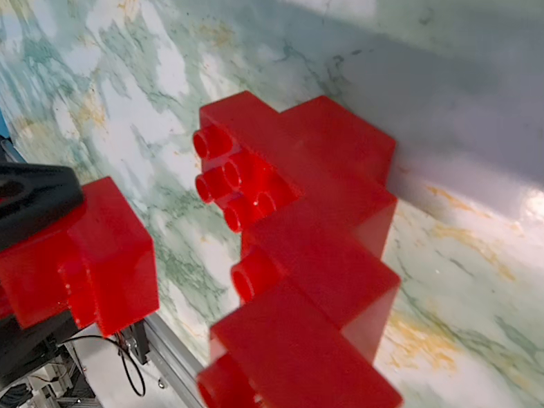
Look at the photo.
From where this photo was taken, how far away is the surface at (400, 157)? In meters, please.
0.136 meters
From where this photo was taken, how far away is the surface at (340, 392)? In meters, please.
0.082 meters
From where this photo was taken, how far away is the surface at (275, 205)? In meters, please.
0.123 meters
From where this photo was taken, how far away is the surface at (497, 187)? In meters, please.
0.118 meters
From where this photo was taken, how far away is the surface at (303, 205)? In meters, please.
0.110 meters
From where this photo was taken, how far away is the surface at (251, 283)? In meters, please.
0.103 meters
